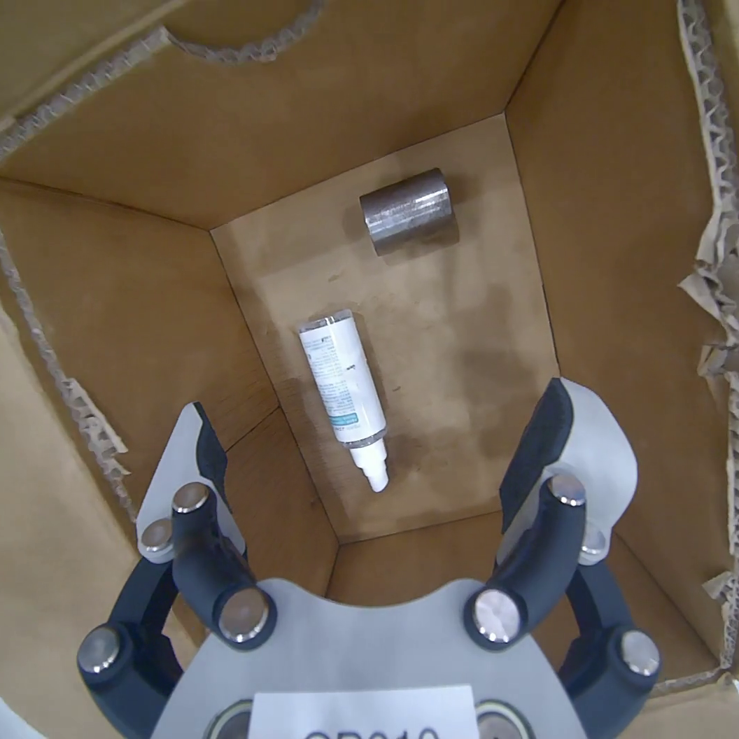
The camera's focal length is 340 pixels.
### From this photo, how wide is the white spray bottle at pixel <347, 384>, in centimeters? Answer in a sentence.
The white spray bottle at pixel <347, 384> is approximately 3.8 cm in width.

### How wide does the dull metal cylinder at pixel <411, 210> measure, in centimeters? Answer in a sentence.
A gripper closing on the dull metal cylinder at pixel <411, 210> needs an opening of about 3.5 cm.

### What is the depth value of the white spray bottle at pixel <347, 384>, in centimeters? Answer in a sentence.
The white spray bottle at pixel <347, 384> appears at a camera distance of 23.2 cm.

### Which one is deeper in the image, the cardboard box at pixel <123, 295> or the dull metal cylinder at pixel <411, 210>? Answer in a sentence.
In terms of distance to the camera, between the dull metal cylinder at pixel <411, 210> and the cardboard box at pixel <123, 295> the larger belongs to the dull metal cylinder.

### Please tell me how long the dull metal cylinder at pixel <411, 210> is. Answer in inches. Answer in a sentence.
The length of the dull metal cylinder at pixel <411, 210> is about 2.1 in.

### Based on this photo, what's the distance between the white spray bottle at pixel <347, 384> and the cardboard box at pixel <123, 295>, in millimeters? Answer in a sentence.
A straight line from the white spray bottle at pixel <347, 384> to the cardboard box at pixel <123, 295> would be 132 mm long.

